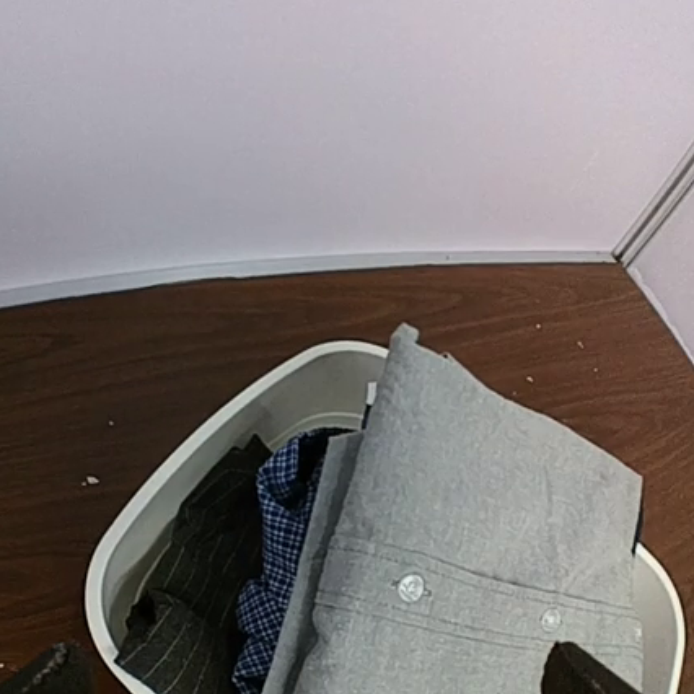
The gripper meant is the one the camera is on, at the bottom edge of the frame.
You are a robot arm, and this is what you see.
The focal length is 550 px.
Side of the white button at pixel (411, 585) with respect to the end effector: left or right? Right.
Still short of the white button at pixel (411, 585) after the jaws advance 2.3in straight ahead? Yes.
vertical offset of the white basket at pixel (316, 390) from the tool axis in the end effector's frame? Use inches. Down: 2.7in.
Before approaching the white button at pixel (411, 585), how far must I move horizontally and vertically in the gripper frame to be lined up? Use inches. Right: 1.6in, down: 2.8in.
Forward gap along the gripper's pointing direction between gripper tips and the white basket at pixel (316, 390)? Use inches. ~11.5in.
